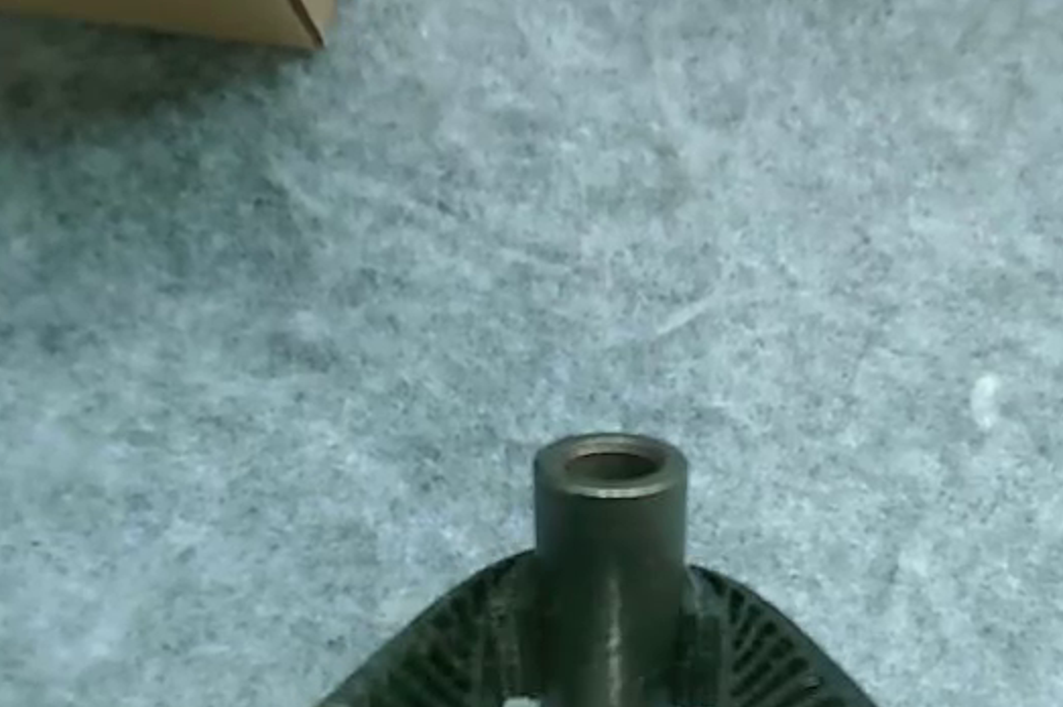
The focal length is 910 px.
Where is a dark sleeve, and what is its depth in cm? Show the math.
Location: (608, 531)
Opposite edges: (547, 591), (687, 589)
Apparent span = √((687 − 547)² + (591 − 589)²) = 140 px
Real span ≈ 1.7 cm
Distance = focal length × real span ÷ apparent span = 910 × 1.7 ÷ 140 = 11.1 cm
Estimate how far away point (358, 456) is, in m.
0.150
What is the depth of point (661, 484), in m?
0.105
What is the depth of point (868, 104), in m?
0.161
